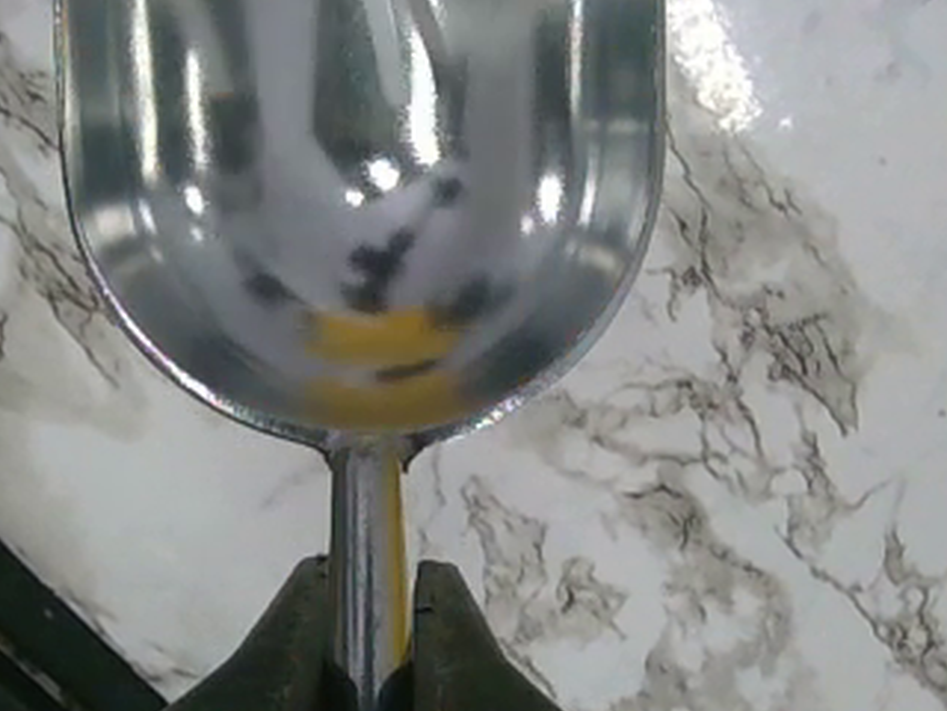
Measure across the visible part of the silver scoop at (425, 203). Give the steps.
Actual span: about 5.8 cm
Edge pixels: (73, 212), (655, 198)
Span in the image = sqrt((655 - 73)^2 + (212 - 198)^2) = 582 px
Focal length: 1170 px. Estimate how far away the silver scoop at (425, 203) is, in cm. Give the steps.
Depth = focal length * actual span / span in the image = 1170 * 5.8 / 582 = 11.7 cm
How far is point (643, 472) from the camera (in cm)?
30.7
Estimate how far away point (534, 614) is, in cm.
33.4
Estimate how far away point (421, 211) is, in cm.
11.2
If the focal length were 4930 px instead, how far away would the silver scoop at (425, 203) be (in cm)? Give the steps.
Depth = focal length * actual span / span in the image = 4930 * 5.8 / 582 = 49.1 cm
